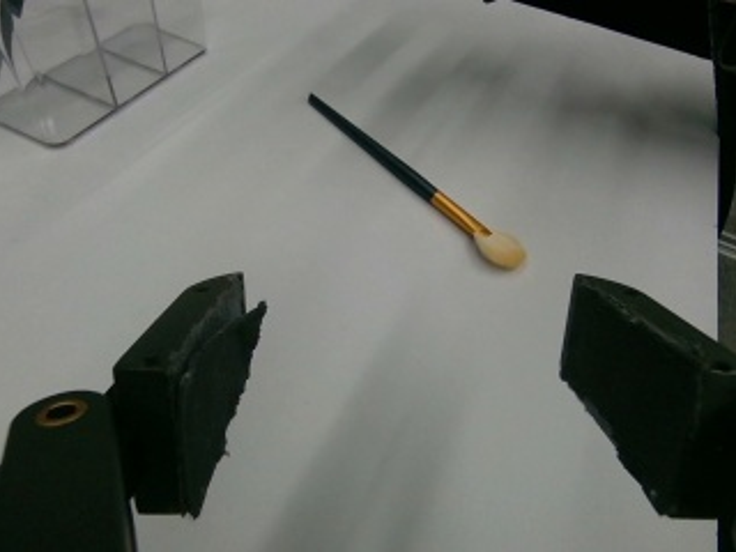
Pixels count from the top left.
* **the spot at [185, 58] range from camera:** 31 cm.
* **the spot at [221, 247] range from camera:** 23 cm.
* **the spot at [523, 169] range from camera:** 29 cm.
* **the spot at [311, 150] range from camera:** 28 cm.
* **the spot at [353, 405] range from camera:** 19 cm.
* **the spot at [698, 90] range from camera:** 37 cm.
